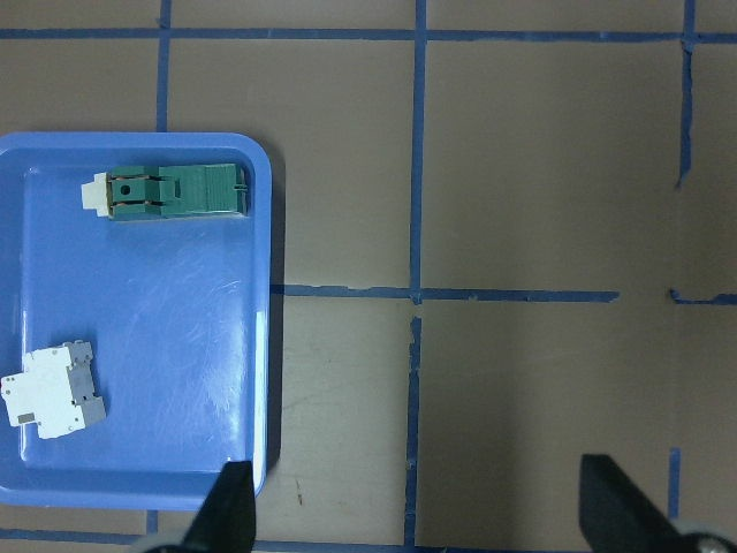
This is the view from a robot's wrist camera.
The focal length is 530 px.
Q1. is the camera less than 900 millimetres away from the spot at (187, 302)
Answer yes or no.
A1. Yes

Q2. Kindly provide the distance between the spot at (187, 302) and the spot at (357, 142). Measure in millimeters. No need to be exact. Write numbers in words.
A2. Two hundred sixteen millimetres

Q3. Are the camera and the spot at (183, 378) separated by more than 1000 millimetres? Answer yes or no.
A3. No

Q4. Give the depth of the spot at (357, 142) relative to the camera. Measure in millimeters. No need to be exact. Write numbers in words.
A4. Four hundred ninety-two millimetres

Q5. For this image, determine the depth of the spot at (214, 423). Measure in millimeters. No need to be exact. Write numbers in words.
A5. Four hundred ninety-five millimetres

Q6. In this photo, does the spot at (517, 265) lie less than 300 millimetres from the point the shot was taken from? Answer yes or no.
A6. No

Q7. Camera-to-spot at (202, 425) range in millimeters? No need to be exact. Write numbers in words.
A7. Four hundred ninety-five millimetres

